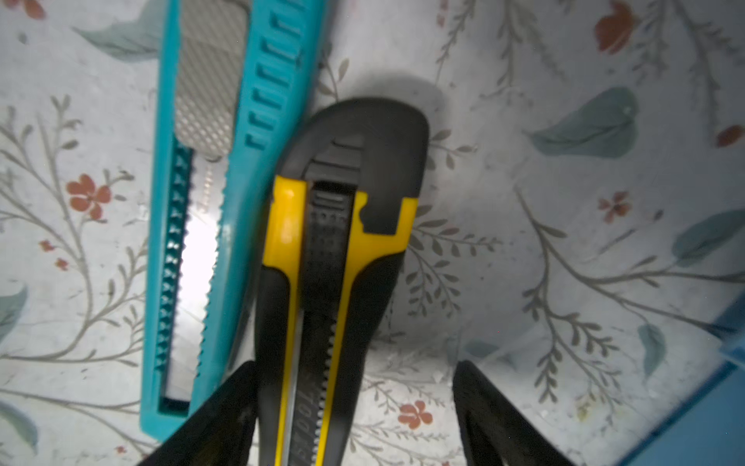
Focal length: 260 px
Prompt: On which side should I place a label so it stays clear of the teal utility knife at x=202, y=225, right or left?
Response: right

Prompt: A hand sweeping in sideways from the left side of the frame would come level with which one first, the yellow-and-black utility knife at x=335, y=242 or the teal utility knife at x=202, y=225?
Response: the teal utility knife

